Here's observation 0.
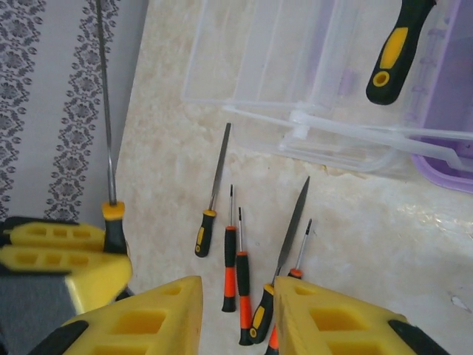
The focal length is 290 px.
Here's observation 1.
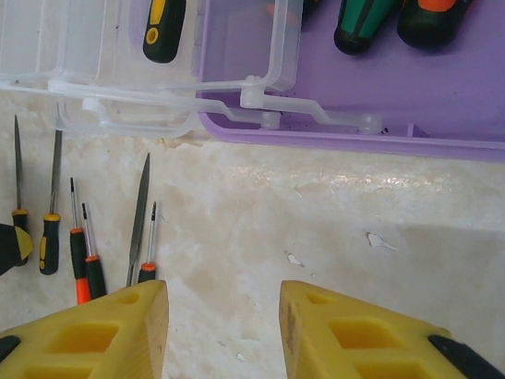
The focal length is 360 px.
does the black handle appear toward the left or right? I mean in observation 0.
right
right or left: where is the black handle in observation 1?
left
